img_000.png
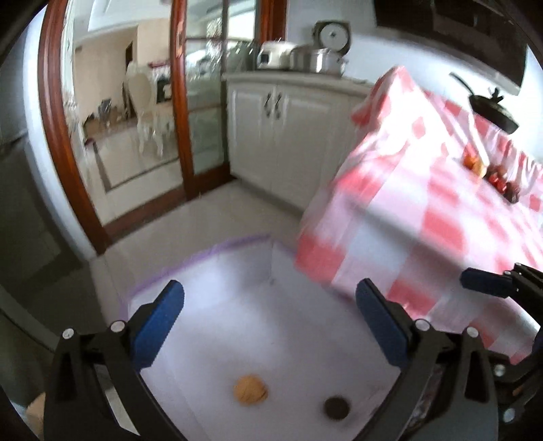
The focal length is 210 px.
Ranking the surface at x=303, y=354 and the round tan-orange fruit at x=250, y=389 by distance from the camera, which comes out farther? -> The surface at x=303, y=354.
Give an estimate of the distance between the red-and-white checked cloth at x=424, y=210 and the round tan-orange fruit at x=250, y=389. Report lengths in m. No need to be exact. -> 0.31 m.
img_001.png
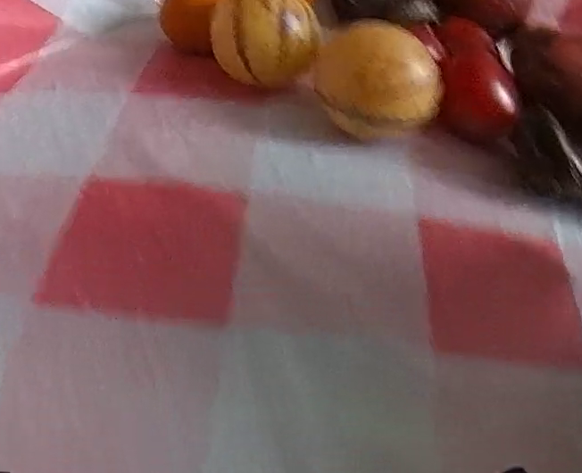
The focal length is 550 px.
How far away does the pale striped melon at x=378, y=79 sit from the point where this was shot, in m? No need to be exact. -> 0.18 m.
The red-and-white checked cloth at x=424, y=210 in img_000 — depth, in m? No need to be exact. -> 0.18 m.
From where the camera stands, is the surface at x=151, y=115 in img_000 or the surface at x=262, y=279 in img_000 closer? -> The surface at x=262, y=279 in img_000.
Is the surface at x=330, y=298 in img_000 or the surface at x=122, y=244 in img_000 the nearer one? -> The surface at x=330, y=298 in img_000.
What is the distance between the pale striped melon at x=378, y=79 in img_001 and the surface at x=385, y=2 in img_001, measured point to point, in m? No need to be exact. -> 0.08 m.
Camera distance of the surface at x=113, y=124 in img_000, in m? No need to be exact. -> 2.32 m.
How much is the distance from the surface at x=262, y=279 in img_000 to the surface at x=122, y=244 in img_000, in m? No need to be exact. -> 1.10 m.
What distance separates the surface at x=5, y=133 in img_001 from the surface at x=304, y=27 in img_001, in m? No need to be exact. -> 0.13 m.
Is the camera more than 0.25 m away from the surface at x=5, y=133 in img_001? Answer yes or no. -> No.
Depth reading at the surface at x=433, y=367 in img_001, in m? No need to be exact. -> 0.14 m.
